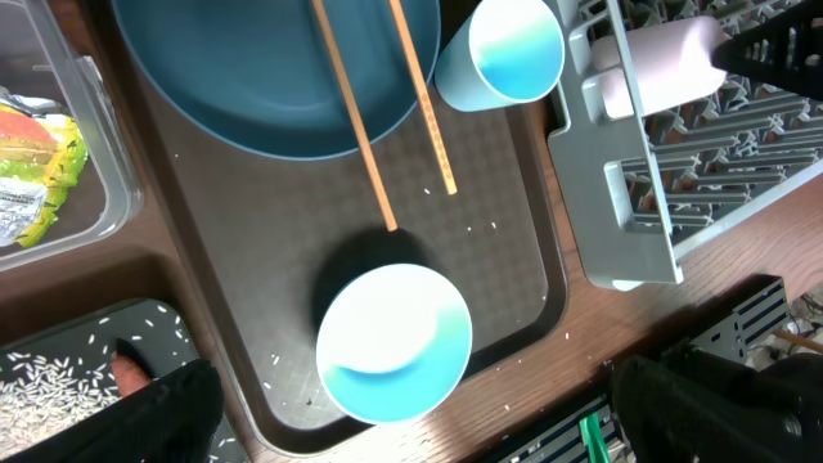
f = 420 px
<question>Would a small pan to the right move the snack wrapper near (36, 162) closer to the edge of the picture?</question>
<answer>yes</answer>
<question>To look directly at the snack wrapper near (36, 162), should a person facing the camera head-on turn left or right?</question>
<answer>right</answer>
